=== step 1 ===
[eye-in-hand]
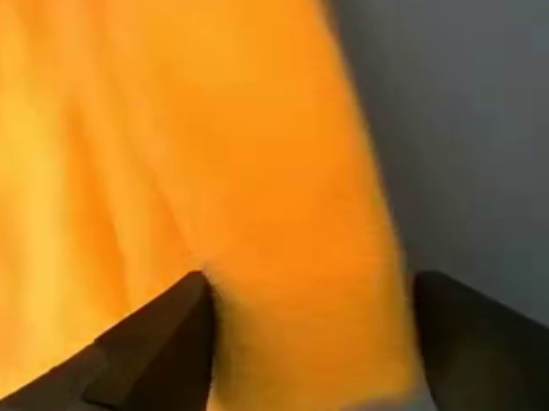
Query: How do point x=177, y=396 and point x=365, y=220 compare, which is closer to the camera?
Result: Point x=177, y=396 is closer.
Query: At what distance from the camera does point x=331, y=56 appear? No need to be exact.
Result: It's about 115 mm away.
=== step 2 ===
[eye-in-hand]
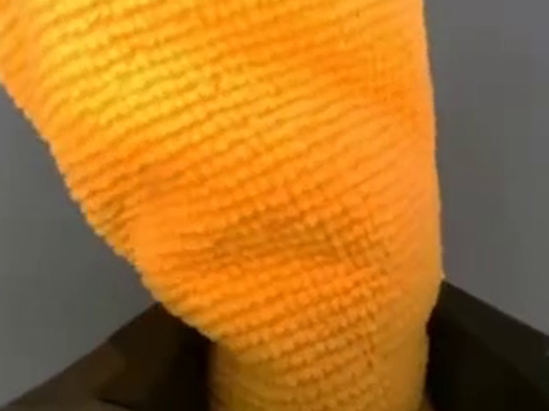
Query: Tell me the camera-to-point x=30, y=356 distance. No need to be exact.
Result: 107 mm or so.
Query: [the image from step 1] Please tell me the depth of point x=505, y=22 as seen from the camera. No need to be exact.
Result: Approximately 106 mm.
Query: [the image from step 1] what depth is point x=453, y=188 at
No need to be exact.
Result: That's 110 mm.
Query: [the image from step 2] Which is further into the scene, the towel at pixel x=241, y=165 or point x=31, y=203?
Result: Farther: point x=31, y=203
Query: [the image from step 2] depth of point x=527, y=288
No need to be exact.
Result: Close to 112 mm.
